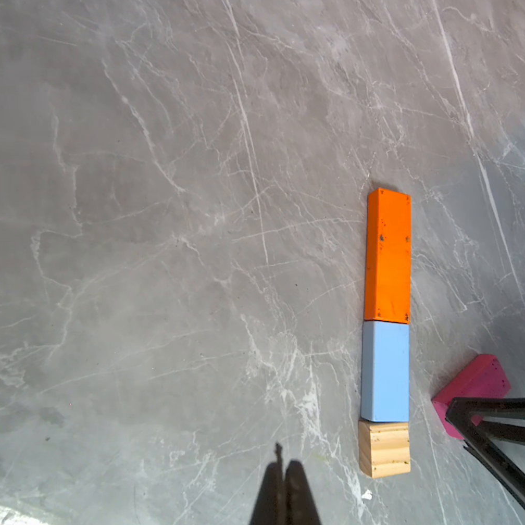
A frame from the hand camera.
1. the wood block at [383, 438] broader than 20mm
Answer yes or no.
yes
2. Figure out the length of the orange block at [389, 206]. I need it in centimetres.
8.8cm
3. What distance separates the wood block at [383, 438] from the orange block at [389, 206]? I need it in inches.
5.8in
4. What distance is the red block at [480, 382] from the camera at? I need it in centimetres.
25.7cm
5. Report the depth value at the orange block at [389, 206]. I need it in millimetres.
250mm
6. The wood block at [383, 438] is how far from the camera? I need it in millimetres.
223mm
